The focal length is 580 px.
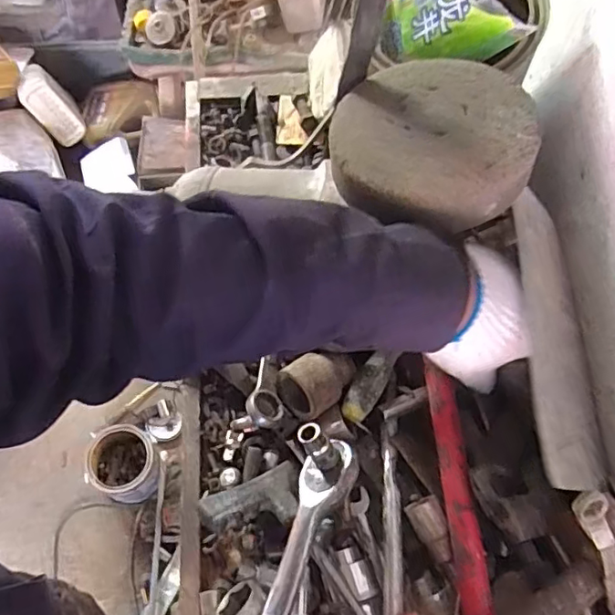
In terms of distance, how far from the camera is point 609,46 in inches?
19.35

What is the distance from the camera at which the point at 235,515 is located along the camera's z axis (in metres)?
0.45

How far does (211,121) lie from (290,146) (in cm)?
11.0

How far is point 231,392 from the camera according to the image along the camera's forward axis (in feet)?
1.76

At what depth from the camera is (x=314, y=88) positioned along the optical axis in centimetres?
68.2

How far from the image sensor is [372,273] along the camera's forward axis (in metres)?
0.36

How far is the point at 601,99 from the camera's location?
19.70 inches

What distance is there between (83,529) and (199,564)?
41.25 inches

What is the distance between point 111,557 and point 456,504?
1.15 metres

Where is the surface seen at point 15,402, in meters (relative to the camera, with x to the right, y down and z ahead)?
(-0.151, 0.049, 0.287)

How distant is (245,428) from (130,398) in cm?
109.8

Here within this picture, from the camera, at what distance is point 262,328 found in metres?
0.36

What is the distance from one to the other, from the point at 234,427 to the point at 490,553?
236 millimetres

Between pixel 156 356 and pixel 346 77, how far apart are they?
0.875 ft

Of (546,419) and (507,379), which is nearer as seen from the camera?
(546,419)

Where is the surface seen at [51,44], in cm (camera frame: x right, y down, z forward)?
(-80.5, -82.4, 180.0)

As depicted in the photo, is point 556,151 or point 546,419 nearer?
point 546,419

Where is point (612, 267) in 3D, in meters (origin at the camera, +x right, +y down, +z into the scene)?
(0.246, -0.031, 0.490)

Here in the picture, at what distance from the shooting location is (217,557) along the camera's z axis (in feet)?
1.54

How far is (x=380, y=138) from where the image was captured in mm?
414

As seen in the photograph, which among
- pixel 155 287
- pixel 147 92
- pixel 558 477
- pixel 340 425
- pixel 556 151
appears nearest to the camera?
pixel 155 287

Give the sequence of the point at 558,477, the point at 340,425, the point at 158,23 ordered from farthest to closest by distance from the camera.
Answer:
the point at 158,23
the point at 340,425
the point at 558,477

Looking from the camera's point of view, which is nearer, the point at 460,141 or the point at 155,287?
the point at 155,287
